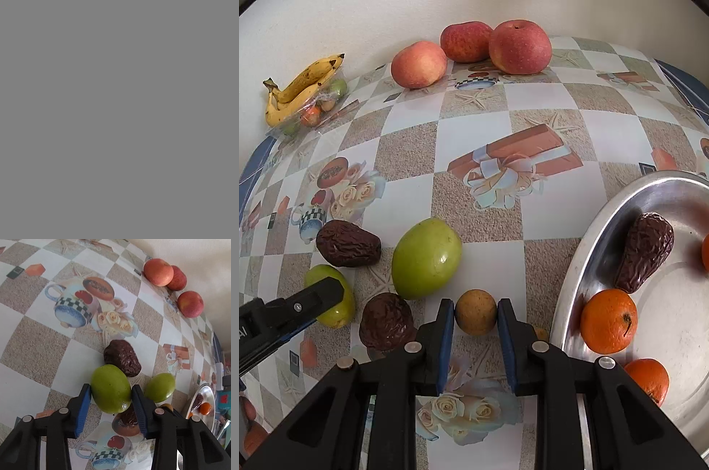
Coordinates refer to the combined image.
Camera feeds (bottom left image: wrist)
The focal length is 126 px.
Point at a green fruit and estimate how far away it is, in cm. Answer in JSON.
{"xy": [111, 391], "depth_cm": 10.4}
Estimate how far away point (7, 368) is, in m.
0.097
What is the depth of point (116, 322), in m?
0.172
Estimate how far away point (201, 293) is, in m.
0.341
